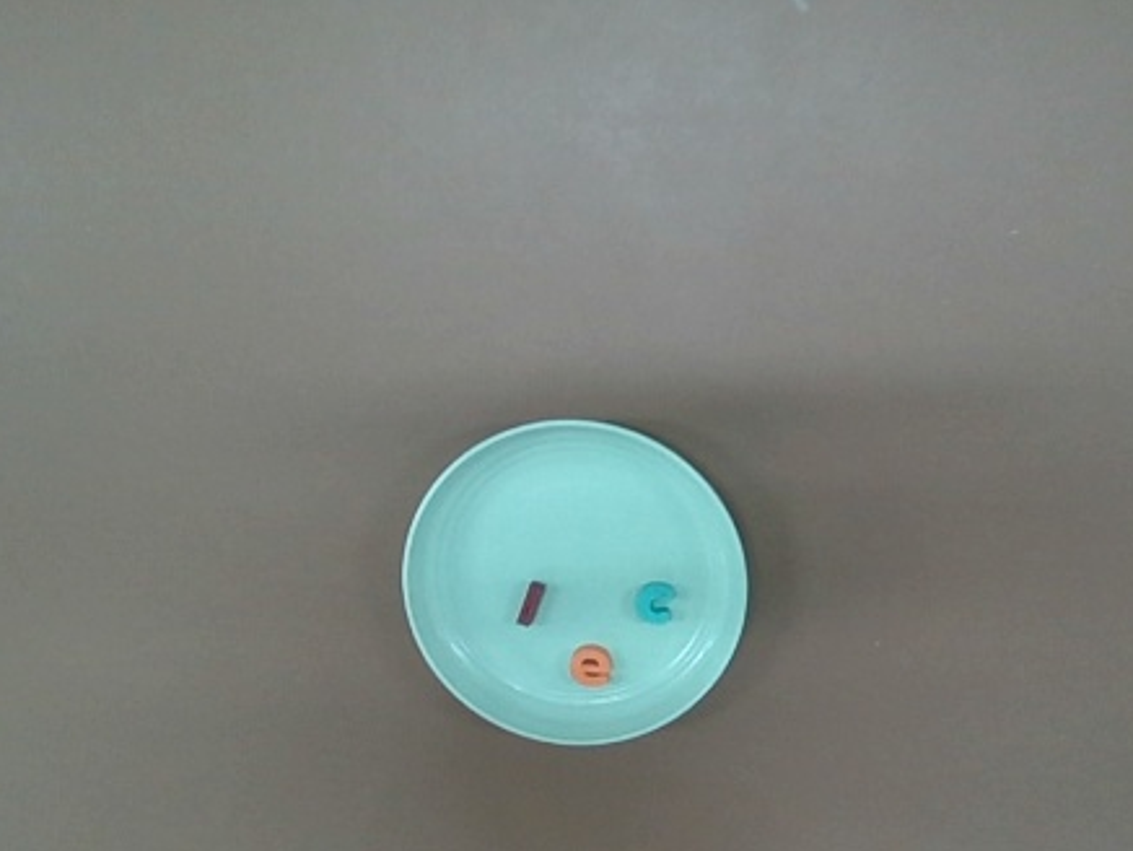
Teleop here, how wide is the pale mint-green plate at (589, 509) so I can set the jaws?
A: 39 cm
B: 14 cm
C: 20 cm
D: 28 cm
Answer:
C
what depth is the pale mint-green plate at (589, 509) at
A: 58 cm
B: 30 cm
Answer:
A
